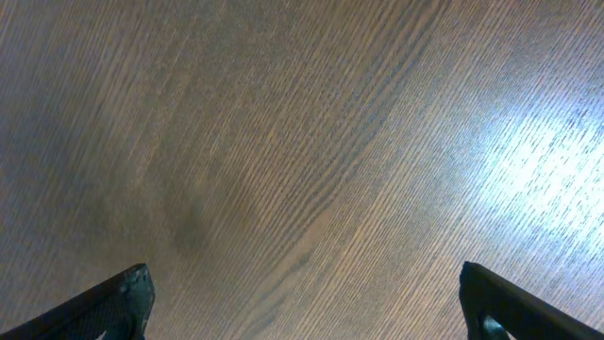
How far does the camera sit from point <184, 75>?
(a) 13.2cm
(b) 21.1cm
b
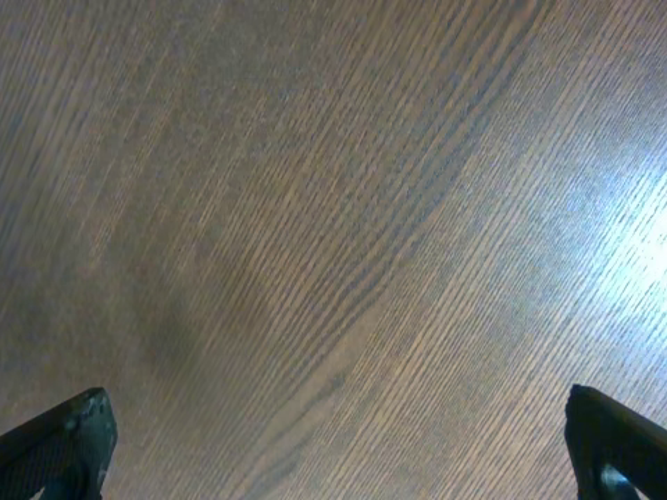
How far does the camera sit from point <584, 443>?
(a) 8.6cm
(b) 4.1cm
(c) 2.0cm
a
